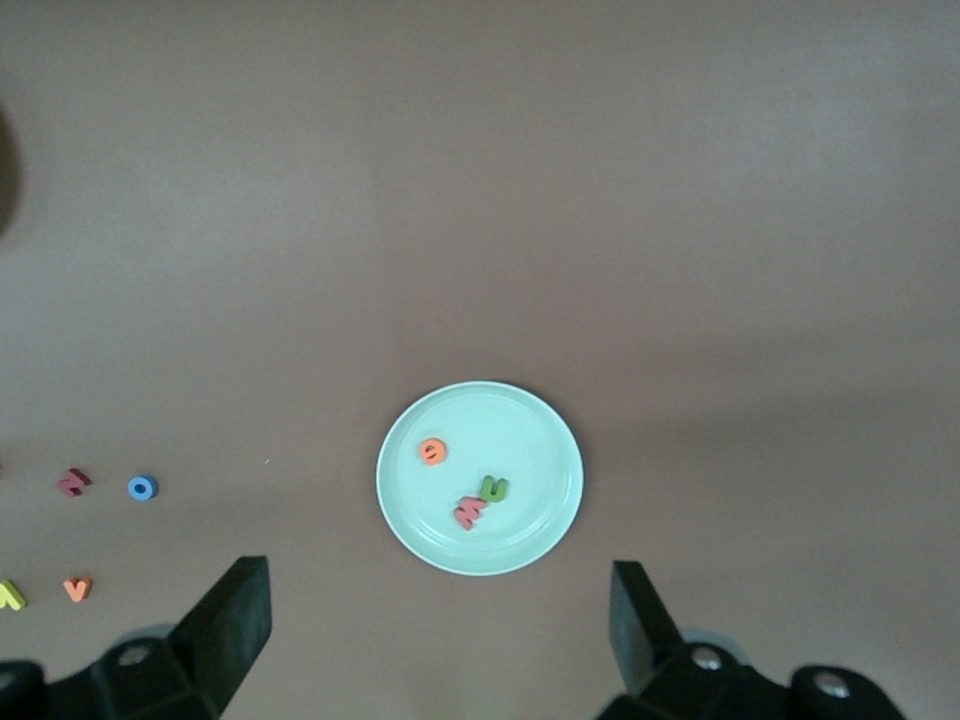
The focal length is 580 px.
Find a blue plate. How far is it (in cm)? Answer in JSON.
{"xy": [498, 431], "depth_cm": 56.7}
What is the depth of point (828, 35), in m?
0.505
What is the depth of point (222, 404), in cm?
57.1
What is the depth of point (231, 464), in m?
0.582
